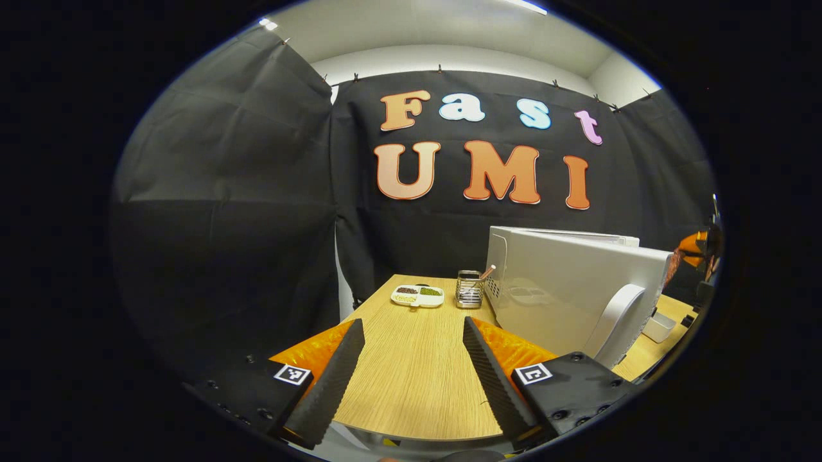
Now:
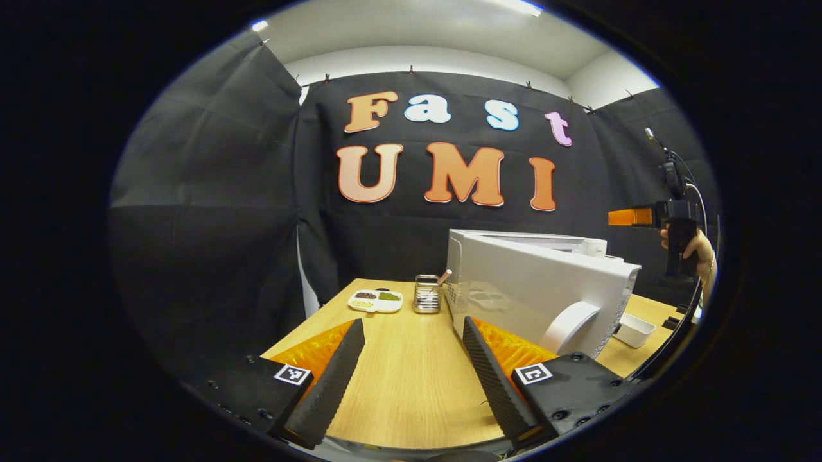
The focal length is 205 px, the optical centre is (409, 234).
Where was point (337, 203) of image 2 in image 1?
[375, 200]
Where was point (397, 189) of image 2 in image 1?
[436, 187]
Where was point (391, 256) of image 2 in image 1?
[430, 253]
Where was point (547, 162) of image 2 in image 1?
[580, 160]
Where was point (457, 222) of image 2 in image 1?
[496, 220]
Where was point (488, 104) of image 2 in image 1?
[520, 103]
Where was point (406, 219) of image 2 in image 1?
[446, 216]
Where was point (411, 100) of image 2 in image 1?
[444, 99]
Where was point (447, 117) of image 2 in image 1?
[481, 115]
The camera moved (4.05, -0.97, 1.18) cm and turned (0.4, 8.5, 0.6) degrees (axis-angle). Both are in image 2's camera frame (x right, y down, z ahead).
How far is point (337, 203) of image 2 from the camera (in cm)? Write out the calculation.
Match in image 1: (375, 200)
Lens distortion: small
Corrected for the turn = (375, 200) rotated by (-0.4, -8.5, -0.6) degrees = (342, 201)
Shift in x = 342 - 337 = 5 px, too small to triangulate
Estimated depth ≈ 96.2 cm
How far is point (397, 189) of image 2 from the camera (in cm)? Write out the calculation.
Match in image 1: (436, 187)
Lens distortion: too large to triangulate
Estimated depth ≈ 90.1 cm
